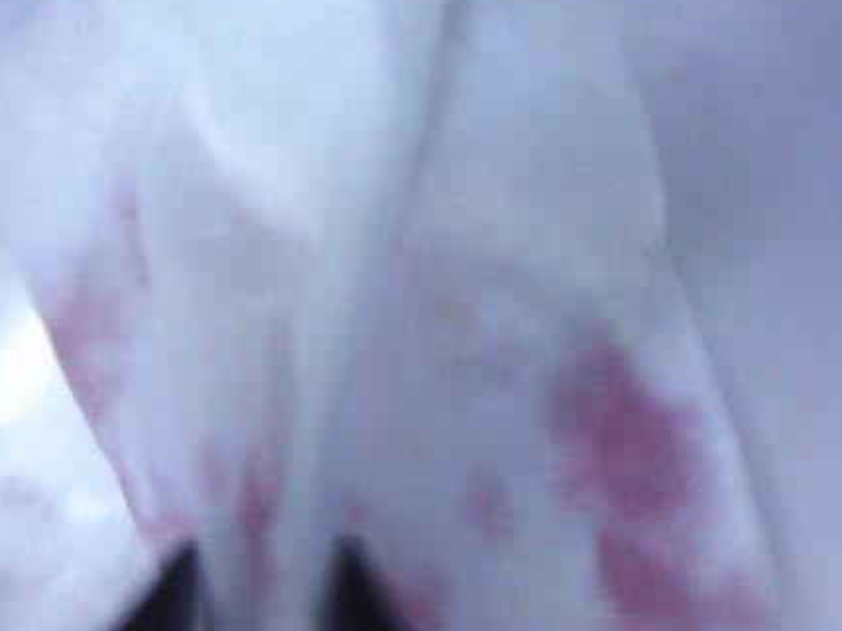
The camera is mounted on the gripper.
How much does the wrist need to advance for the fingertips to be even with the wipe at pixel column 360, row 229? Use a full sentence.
In the gripper's forward direction, the gap from the tips to the wipe at pixel column 360, row 229 measures 0.060 m.
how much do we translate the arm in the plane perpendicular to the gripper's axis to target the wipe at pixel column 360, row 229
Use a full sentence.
The in-plane displacement between the gripper axis and the wipe at pixel column 360, row 229 amounts to 0.009 m to the right and 0.002 m up.
